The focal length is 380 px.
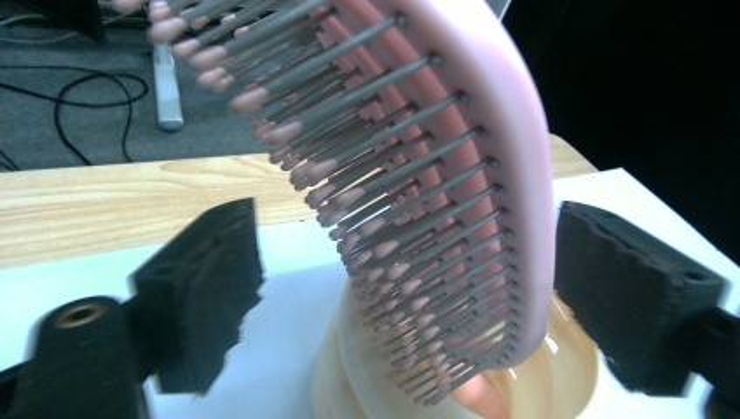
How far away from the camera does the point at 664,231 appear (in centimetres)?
37.9

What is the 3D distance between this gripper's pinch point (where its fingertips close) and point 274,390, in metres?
0.125

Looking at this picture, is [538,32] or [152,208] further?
[538,32]

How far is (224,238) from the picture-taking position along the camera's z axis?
76 mm

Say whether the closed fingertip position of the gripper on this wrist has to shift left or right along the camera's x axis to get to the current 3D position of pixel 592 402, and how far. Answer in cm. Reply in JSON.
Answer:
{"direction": "right", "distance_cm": 6.2}

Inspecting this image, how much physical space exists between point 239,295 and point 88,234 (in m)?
0.216

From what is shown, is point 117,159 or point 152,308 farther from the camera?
point 117,159

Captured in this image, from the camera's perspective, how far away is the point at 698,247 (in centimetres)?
37.6

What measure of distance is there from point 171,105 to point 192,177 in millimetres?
1108

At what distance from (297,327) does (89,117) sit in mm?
1293

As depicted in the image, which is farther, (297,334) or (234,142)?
(234,142)

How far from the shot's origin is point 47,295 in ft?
0.622

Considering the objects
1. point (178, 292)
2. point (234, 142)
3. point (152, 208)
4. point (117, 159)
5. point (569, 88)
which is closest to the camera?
point (178, 292)

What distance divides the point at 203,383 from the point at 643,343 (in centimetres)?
8.3

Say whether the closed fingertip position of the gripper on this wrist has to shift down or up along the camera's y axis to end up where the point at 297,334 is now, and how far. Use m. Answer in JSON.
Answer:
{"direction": "down", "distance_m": 0.062}

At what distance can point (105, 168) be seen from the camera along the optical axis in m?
0.279

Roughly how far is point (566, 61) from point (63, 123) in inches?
55.53

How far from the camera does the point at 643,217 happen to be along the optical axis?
1.264 feet

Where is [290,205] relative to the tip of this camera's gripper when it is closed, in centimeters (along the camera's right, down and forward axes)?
(-7.2, -1.1, 18.4)

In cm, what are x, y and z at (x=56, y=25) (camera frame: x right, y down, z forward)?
(-116.3, -68.7, 139.9)

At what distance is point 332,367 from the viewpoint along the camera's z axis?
14.7cm

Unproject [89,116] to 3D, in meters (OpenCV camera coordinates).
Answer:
(-0.861, -0.290, 1.156)

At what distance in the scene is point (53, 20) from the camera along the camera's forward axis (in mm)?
1262

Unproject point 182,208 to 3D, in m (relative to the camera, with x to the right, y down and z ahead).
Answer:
(-0.134, -0.001, 0.271)

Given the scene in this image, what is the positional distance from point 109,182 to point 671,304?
1.045 ft

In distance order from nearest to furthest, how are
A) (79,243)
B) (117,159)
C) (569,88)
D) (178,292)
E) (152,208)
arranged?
(178,292)
(79,243)
(152,208)
(569,88)
(117,159)

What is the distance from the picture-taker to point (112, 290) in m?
0.199
